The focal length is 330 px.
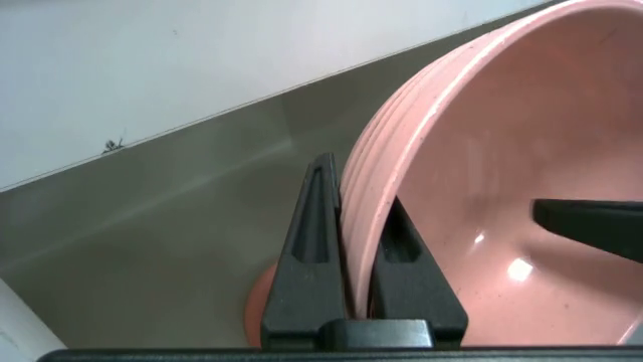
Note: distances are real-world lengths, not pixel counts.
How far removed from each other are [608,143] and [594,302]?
7.1 centimetres

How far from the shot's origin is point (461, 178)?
0.155 meters

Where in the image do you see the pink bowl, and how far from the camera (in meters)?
(472, 191), 0.159 meters

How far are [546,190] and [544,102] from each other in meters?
0.046

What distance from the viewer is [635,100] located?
0.397ft

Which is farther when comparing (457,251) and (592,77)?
(457,251)

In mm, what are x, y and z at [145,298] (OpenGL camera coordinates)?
(-189, -121, -353)

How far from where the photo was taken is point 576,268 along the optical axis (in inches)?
6.03

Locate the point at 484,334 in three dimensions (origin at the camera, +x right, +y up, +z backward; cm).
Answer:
(7.7, -6.9, -15.2)

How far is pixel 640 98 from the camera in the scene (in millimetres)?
120

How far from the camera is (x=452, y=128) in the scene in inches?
5.57

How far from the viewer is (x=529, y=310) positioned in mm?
154

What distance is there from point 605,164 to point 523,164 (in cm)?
3.1

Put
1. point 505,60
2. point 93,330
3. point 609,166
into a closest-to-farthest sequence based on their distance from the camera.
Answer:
1. point 505,60
2. point 609,166
3. point 93,330

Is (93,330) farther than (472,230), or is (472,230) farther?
(93,330)

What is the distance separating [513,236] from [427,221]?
0.050m

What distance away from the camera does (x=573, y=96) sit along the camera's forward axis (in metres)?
0.131

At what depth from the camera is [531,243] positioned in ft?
0.531
